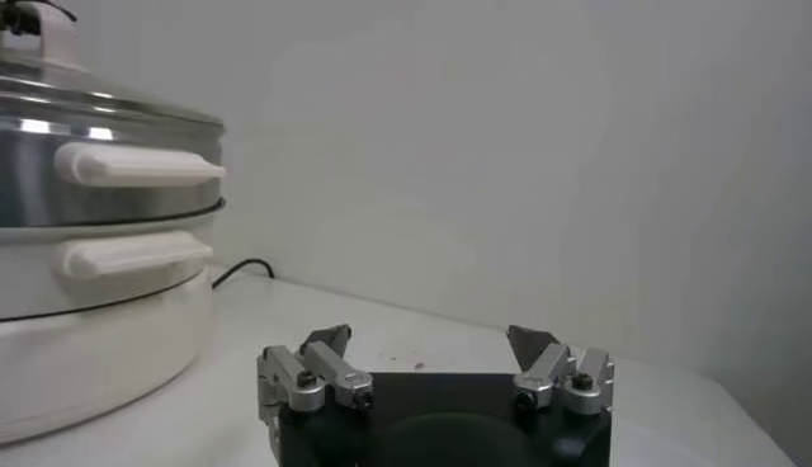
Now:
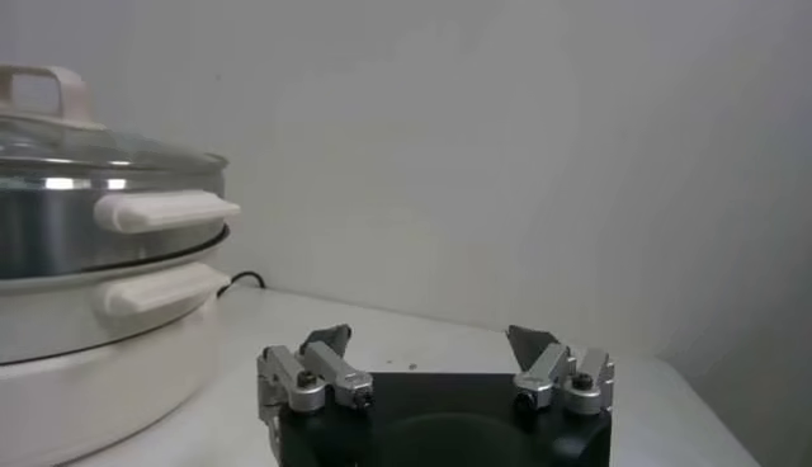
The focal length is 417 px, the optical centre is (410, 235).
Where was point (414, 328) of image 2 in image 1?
[425, 326]
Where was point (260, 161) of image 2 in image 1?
[274, 146]
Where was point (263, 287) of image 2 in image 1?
[272, 277]
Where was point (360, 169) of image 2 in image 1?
[376, 155]
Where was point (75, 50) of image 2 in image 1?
[101, 33]
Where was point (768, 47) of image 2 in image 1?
out of view
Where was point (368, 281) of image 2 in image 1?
[380, 274]
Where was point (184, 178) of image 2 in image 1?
[167, 135]
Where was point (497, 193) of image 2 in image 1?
[521, 183]
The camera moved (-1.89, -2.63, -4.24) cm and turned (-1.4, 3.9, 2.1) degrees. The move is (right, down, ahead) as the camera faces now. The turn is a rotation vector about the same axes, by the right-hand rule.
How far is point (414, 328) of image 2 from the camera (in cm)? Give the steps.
Match in image 1: (425, 326)
Lens distortion: small
With the camera's turn undone = (425, 326) rotated by (1.4, -3.9, -2.1) degrees = (400, 315)
Parallax in x = 400 − 414 = -14 px
Pixels from centre = 400 − 410 = -10 px
Depth = (focal length × move right − pixels from centre × move ahead) / parallax = (417 × (-1.89) − (-10) × (-4.24)) / (-14) = (-788.13 − 42.4) / (-14) = -830.53 / (-14) = 59.3 cm
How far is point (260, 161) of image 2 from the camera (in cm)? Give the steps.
Match in image 1: (274, 146)
Lens distortion: small
With the camera's turn undone = (274, 146) rotated by (1.4, -3.9, -2.1) degrees = (237, 139)
Parallax in x = 237 − 260 = -23 px
Pixels from centre = 237 − 410 = -173 px
Depth = (focal length × move right − pixels from centre × move ahead) / parallax = (417 × (-1.89) − (-173) × (-4.24)) / (-23) = (-788.13 − 733.52) / (-23) = -1521.65 / (-23) = 66.2 cm
